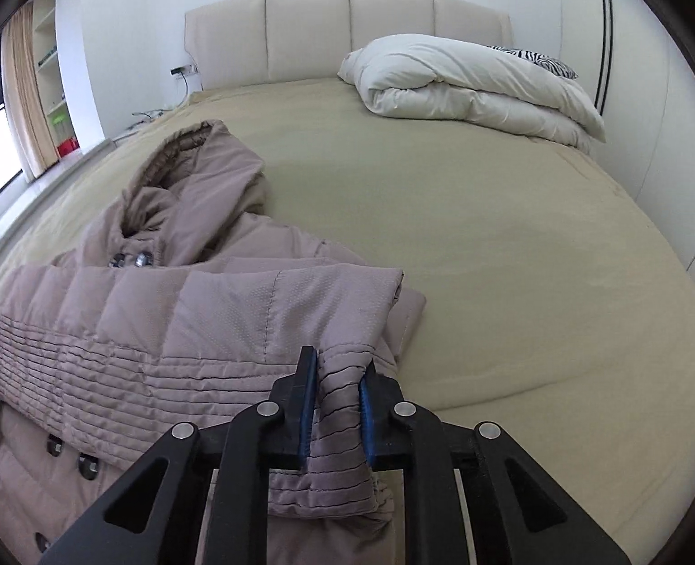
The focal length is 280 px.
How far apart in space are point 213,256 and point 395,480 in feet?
0.766

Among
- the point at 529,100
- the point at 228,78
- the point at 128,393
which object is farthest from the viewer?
the point at 228,78

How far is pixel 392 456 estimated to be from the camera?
6.4 centimetres

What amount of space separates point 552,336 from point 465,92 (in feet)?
2.250

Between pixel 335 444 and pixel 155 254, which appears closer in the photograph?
pixel 335 444

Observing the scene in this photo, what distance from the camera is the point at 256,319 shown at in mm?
141

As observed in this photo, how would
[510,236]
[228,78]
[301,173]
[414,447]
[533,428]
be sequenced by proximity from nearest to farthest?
1. [414,447]
2. [533,428]
3. [510,236]
4. [301,173]
5. [228,78]

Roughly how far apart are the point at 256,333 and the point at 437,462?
0.109 metres

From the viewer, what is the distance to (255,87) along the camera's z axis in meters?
1.145

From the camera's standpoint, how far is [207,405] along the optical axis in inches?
5.06

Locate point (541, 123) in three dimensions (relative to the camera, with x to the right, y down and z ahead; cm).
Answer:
(59.5, -48.5, 61.1)

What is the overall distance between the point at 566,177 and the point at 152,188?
30.98 inches

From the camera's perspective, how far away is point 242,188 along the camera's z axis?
0.270 meters

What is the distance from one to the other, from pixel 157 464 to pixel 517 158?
0.712 metres

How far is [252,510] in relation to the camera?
0.134ft

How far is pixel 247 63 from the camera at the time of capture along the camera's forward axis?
1.123 m

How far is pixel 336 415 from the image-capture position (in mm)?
98

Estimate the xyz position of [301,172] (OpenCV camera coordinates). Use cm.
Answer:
(-7.0, -17.3, 41.9)

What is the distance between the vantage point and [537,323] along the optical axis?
226 mm

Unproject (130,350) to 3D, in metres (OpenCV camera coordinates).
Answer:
(-0.136, 0.042, 0.137)

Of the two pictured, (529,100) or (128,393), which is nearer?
(128,393)

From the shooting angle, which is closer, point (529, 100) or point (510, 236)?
point (510, 236)

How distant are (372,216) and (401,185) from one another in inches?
3.78
